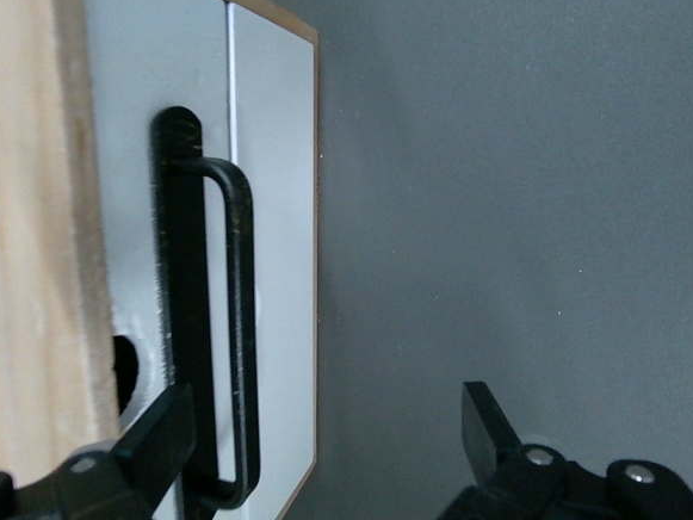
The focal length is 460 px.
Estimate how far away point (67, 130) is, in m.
0.145
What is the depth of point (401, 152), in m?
0.325
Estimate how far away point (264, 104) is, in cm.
25.8
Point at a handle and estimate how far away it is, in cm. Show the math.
Location: (180, 173)
Edges: (167, 313), (254, 309)
Size in pixels = sqrt((254 - 167)**2 + (313 - 309)**2) = 87 px
Physical size ~ 3.7 cm
Distance from the camera = focal length * physical size / size in pixels = 460 * 3.7 / 87 = 19.6 cm
